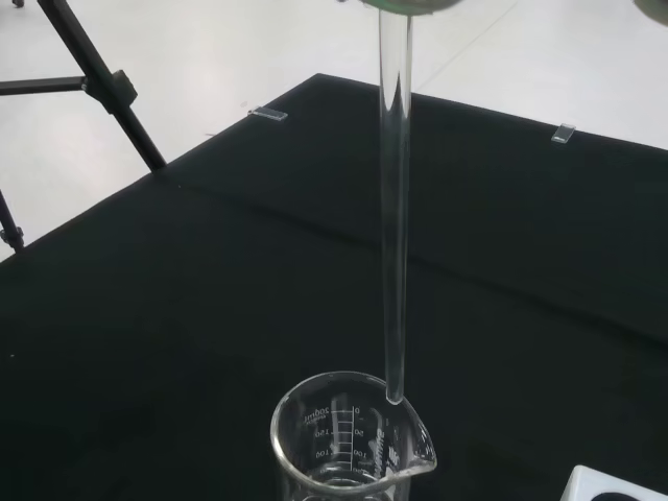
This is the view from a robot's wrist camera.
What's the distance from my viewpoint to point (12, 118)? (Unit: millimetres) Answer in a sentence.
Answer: In camera coordinates, point (12, 118) has a depth of 2260 millimetres.
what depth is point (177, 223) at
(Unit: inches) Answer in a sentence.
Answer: The depth of point (177, 223) is 23 inches.
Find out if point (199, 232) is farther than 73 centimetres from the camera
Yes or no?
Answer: no
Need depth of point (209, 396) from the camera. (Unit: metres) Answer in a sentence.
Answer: The z-distance from the camera to point (209, 396) is 0.43 metres.
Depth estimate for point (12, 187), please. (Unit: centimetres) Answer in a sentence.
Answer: Point (12, 187) is at a depth of 192 centimetres.
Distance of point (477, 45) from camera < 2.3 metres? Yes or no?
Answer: no
